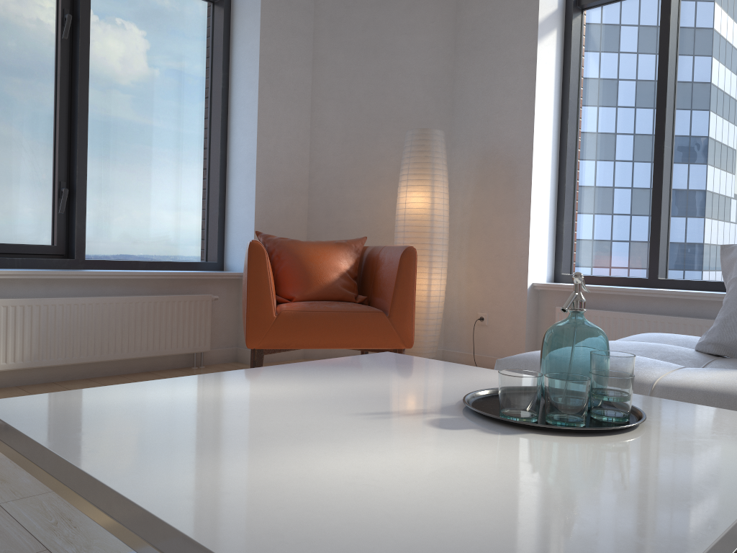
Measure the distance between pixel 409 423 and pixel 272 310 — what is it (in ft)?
7.01

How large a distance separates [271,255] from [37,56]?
68.4 inches

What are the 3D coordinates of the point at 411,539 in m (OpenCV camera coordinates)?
(0.04, 0.26, 0.63)

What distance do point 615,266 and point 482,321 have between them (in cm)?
92

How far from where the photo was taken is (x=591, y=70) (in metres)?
4.26

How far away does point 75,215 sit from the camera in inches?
145

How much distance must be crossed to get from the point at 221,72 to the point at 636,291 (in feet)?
9.88

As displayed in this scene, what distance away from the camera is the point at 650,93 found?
399cm

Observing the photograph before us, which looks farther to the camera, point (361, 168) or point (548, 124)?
point (361, 168)

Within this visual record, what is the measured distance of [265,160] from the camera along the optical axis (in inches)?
166

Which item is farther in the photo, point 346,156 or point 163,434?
point 346,156

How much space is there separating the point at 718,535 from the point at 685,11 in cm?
400

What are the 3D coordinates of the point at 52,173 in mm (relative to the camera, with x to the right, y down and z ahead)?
(-1827, -594, 3694)

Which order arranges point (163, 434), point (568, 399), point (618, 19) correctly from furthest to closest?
point (618, 19)
point (568, 399)
point (163, 434)

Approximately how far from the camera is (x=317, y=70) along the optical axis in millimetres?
4455

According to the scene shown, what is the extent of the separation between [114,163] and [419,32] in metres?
2.23

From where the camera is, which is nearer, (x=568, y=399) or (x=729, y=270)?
(x=568, y=399)

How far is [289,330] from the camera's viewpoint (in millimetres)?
3166

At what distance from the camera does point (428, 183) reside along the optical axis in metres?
3.98

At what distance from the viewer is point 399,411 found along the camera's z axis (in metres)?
1.16

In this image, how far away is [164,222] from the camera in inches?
166

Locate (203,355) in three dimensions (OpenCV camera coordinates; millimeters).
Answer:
(-1042, 497, 4026)

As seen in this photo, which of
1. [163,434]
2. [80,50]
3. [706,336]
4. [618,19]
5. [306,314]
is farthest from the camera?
[618,19]
